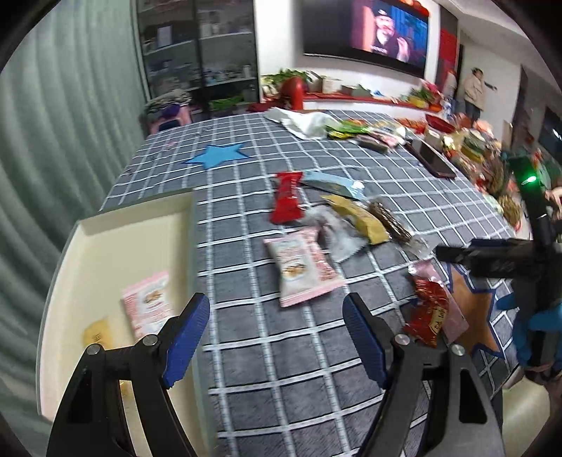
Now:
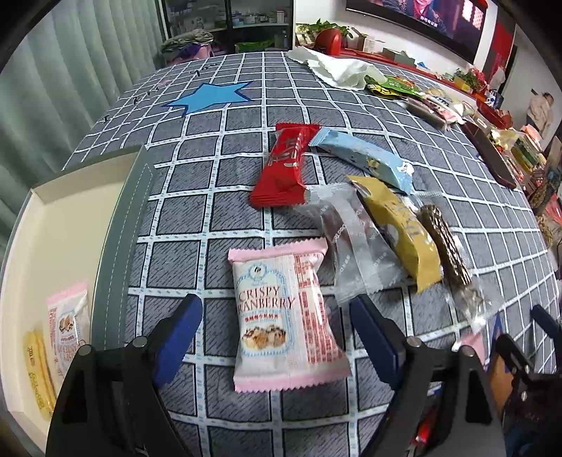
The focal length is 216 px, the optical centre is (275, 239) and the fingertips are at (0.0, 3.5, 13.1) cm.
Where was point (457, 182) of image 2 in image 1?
[397, 185]
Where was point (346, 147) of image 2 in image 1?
[318, 180]
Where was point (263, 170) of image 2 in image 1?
[272, 200]
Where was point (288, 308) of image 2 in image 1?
[304, 254]
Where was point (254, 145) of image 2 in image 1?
[261, 186]
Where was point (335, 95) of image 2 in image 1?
[306, 145]
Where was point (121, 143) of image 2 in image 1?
[158, 190]
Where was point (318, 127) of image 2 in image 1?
[302, 173]
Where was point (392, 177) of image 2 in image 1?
[348, 192]
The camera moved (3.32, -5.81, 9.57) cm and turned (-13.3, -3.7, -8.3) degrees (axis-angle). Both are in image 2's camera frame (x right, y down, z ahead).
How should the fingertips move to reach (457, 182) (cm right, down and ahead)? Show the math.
Same point in image 1: (397, 185)
Lens distortion: too large to triangulate
Depth ≈ 16.5 cm
Right of the camera ≈ 19.5 cm
Down from the camera ≈ -6.2 cm
Offset = (right, down, depth) - fingertips = (19.5, -6.2, 16.5) - (0.0, 3.5, 13.1) = (19.5, -9.7, 3.4) cm
Between the fingers? no
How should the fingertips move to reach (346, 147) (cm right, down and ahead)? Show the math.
Same point in image 1: (318, 180)
Lens distortion: too large to triangulate
Depth ≈ 16.1 cm
Right of the camera ≈ 5.9 cm
Down from the camera ≈ -7.7 cm
Offset = (right, down, depth) - fingertips = (5.9, -7.7, 16.1) - (0.0, 3.5, 13.1) = (5.9, -11.2, 3.0) cm
Between the fingers? no
